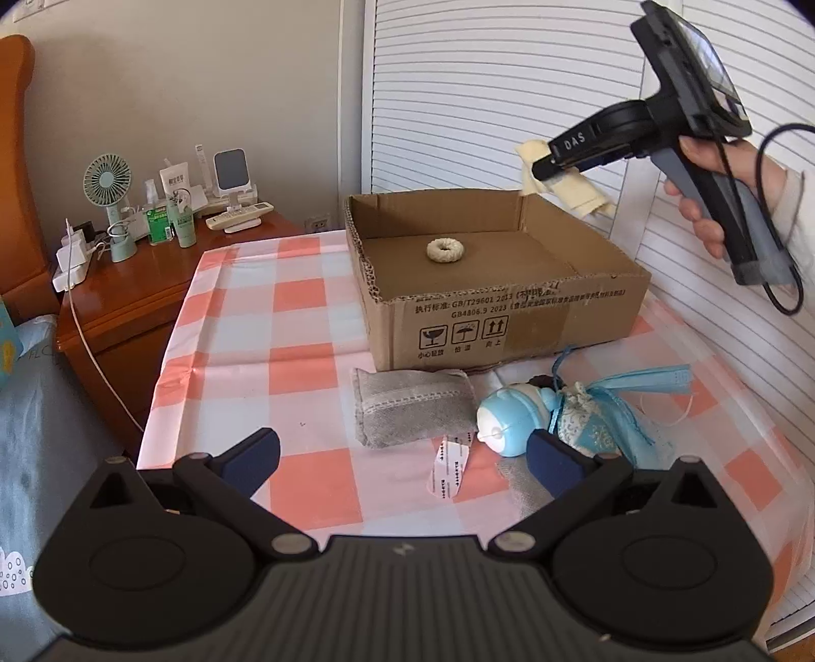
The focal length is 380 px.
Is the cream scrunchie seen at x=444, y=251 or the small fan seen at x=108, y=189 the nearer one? the cream scrunchie
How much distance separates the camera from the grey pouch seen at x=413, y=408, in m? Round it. 0.25 metres
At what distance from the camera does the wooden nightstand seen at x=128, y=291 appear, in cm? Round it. 49 centimetres
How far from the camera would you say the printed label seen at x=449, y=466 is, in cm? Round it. 23 centimetres
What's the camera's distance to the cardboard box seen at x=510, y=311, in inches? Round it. 11 inches
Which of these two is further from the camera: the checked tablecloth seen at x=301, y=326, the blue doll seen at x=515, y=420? the checked tablecloth
